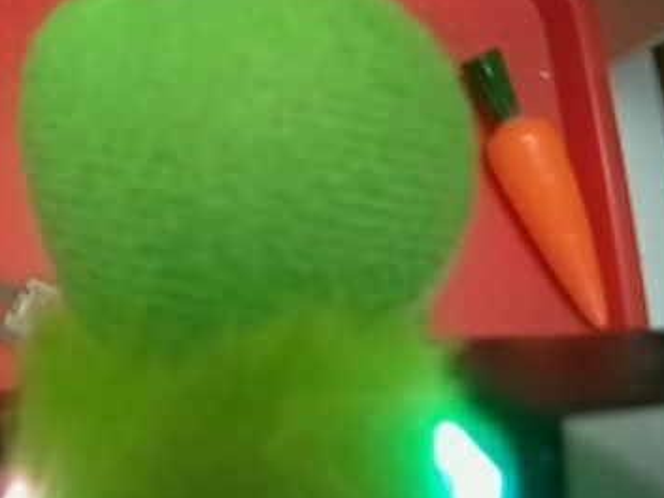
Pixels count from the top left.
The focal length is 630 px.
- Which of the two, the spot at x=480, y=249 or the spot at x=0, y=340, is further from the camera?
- The spot at x=480, y=249.
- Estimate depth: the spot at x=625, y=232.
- 0.278m.
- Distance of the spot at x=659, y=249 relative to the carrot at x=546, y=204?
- 0.066m.
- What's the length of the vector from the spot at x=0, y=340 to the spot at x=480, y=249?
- 0.210m.
